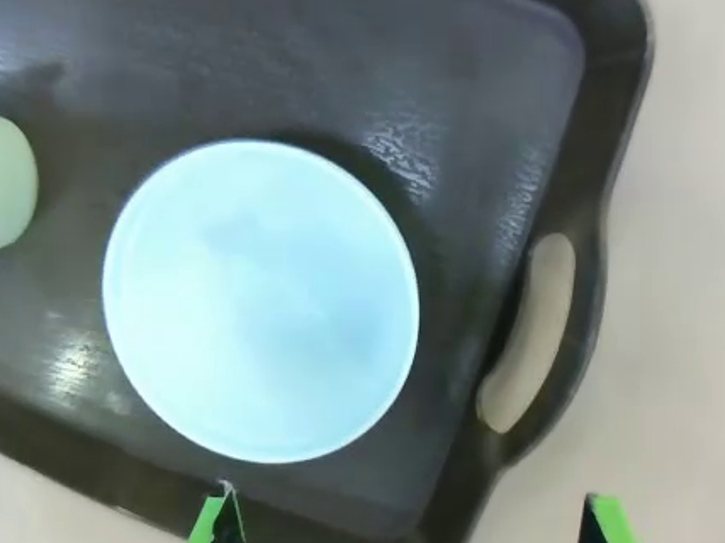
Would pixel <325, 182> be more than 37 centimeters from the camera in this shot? No
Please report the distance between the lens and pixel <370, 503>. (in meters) Pixel <370, 503> sits 0.277 meters from the camera.
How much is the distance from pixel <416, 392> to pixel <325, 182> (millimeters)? distance from pixel <416, 392> to pixel <325, 182> is roughly 110 millimeters
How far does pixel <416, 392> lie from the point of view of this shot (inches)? Pixel <416, 392> is at a depth of 10.2 inches.
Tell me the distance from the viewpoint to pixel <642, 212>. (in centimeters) From the viewpoint of this photo, pixel <642, 212> is 22.9 centimeters away.
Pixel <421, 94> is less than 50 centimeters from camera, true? Yes
